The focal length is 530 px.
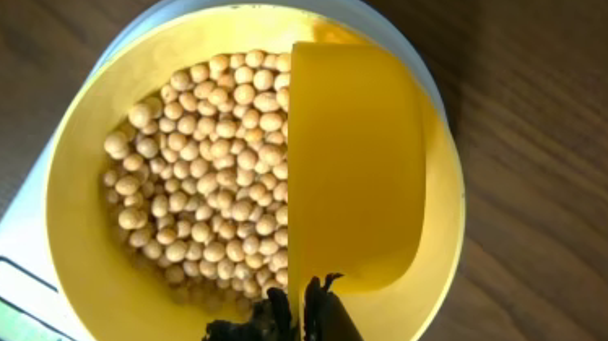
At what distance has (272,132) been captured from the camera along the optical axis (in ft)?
0.588

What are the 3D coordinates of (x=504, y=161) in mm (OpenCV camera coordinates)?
(90, -4, 240)

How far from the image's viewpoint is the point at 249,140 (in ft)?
0.587

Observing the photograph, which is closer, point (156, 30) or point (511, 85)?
point (156, 30)

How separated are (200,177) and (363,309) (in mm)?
72

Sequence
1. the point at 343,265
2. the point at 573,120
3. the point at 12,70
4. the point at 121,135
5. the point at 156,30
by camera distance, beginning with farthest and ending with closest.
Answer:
the point at 573,120 → the point at 12,70 → the point at 121,135 → the point at 156,30 → the point at 343,265

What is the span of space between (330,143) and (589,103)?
0.173m

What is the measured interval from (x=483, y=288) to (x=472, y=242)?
0.076ft

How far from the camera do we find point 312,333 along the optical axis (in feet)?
0.263

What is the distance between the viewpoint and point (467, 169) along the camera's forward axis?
23.9 centimetres

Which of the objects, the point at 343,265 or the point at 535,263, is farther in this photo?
the point at 535,263

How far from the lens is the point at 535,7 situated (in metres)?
0.228

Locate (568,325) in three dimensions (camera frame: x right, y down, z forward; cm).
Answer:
(12.6, 7.4, 25.9)

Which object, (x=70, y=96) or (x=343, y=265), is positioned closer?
(x=343, y=265)

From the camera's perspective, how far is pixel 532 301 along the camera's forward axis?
0.254 m

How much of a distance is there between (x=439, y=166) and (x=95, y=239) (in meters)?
0.107

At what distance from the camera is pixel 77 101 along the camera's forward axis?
5.47 inches

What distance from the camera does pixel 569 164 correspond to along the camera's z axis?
0.797ft

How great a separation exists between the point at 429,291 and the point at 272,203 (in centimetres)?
6.1

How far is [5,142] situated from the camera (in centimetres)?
22.0

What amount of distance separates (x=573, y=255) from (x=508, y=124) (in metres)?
0.071

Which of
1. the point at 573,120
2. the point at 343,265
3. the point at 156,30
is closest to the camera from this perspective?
the point at 343,265

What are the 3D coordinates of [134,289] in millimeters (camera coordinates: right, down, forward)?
(-56, 39, 172)
